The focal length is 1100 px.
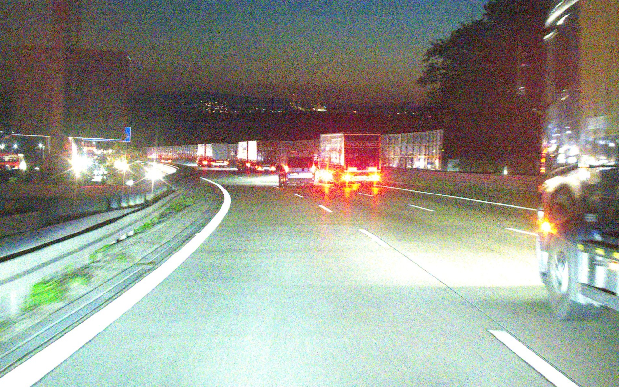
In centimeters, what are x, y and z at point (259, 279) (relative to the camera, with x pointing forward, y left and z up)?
(1571, 68, -126)

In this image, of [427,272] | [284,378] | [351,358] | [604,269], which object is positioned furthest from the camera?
[427,272]

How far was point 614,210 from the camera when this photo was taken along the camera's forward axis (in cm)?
951

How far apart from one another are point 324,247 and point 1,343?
41.5ft

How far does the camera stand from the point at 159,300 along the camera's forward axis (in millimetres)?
13226

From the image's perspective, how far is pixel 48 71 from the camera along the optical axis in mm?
22592

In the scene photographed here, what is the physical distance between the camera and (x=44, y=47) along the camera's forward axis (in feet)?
74.3

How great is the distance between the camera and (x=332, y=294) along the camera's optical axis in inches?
545

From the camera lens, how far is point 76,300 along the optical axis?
13.3 m

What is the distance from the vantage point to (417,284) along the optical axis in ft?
49.1

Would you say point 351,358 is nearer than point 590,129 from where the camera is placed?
Yes

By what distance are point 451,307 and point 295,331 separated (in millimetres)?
2504

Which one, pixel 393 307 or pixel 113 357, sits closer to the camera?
pixel 113 357

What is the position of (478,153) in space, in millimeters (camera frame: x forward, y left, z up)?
(79954, -12390, 2577)

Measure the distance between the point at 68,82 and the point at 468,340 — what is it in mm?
13397

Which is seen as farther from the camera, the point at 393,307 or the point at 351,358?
the point at 393,307

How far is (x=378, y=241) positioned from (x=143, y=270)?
7.38 m

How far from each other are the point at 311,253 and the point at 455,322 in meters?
9.20

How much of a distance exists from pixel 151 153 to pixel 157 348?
2674 centimetres

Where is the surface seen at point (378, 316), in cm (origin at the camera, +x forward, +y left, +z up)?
(1170, -75, -134)

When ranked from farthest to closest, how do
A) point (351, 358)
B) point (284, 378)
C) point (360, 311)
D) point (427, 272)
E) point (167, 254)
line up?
point (167, 254)
point (427, 272)
point (360, 311)
point (351, 358)
point (284, 378)

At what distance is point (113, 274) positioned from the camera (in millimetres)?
16363

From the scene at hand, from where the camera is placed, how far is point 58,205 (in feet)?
44.4
